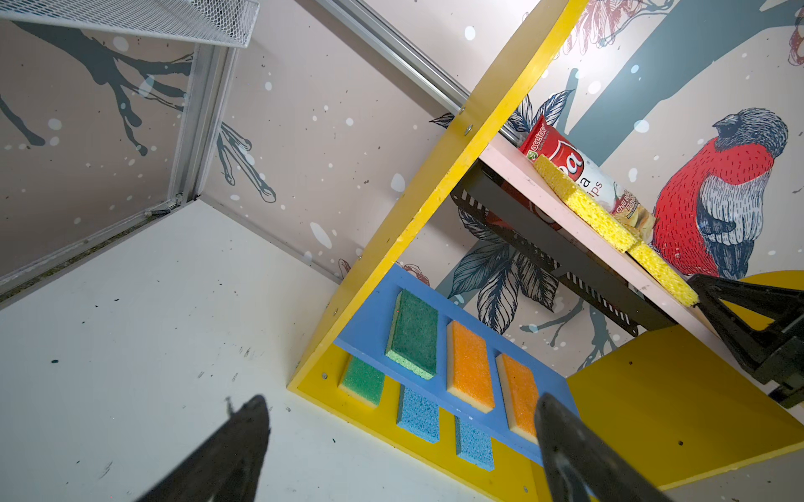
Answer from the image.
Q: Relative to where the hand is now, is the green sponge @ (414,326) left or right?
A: right
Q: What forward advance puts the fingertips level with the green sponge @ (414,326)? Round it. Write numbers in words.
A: twenty-six centimetres
